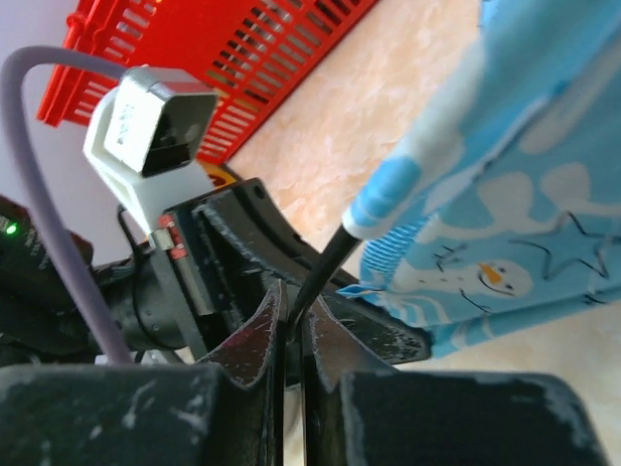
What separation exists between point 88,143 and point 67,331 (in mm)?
103

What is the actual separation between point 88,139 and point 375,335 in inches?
5.96

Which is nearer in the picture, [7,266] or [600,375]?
[7,266]

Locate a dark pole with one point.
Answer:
[322,269]

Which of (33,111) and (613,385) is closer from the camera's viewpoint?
(613,385)

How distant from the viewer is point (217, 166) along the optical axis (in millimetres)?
591

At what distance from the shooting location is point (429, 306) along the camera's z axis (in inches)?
6.63

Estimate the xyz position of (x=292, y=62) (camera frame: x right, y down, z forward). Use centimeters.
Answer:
(-2.1, -20.2, 46.8)

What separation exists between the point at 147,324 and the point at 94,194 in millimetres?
548

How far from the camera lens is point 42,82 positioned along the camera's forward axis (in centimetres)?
59.0

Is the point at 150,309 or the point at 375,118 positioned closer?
the point at 150,309

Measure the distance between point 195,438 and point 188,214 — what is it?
5.81 inches

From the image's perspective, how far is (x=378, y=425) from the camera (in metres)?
0.03

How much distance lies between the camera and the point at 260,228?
0.630 ft

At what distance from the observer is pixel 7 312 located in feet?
0.59

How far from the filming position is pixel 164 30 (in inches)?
15.80

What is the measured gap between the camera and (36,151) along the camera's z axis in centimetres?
59.8

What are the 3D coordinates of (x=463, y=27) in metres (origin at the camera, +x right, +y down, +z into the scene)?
(0.130, -0.174, 0.334)
